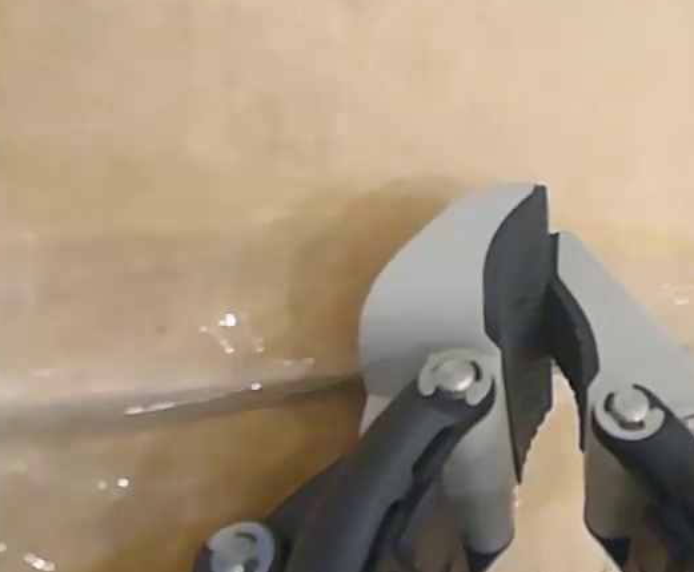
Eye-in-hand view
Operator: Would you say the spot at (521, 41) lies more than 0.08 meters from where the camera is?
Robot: yes
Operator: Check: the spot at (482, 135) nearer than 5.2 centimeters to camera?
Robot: no
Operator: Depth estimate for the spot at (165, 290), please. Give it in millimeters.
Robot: Around 94 millimeters.
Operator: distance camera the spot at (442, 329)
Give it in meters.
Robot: That's 0.081 meters.
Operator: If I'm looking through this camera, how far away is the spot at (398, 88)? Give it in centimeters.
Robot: 11.1 centimeters or so.
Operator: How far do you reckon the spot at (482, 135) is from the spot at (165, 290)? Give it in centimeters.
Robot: That's roughly 6.3 centimeters.
